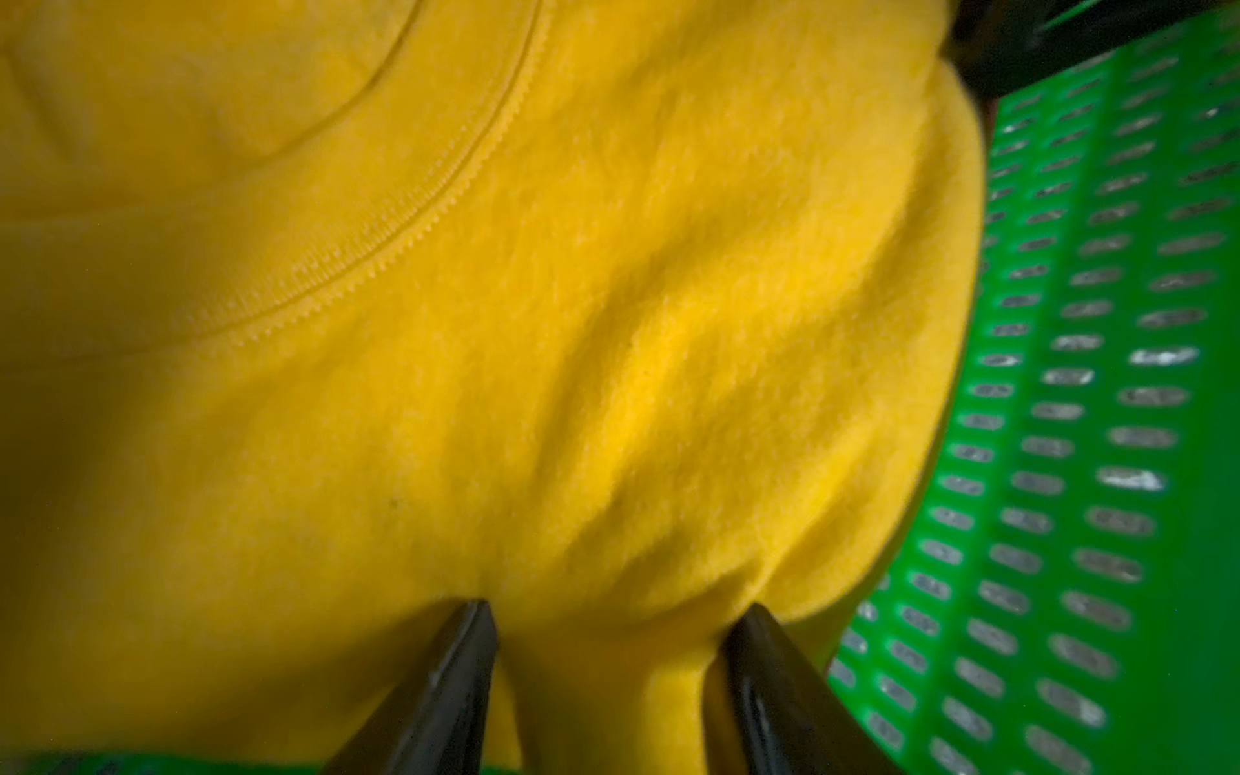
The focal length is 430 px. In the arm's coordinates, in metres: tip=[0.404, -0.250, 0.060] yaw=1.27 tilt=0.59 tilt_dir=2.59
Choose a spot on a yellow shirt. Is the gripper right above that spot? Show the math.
Yellow shirt: at (469, 335)
Spot straight below the gripper: (612, 623)
Offset right in the image ≈ -0.031 m
Offset up in the image ≈ 0.059 m
Image right, in the arm's axes = (cos(yaw), sin(yaw)) = (cos(1.27), sin(1.27)) = (0.296, 0.955)
Image up, in the arm's axes = (-sin(yaw), cos(yaw)) = (-0.955, 0.296)
Move = offset right × image right + offset up × image up = -0.031 × (0.296, 0.955) + 0.059 × (-0.955, 0.296) = (-0.066, -0.012) m
Goal = tip + move = (0.404, -0.250) + (-0.066, -0.012) = (0.338, -0.262) m
Length of the move = √((-0.066)² + (-0.012)²) = 0.067 m
Lined up (within 0.02 m)? 0.067 ≥ 0.02, so no
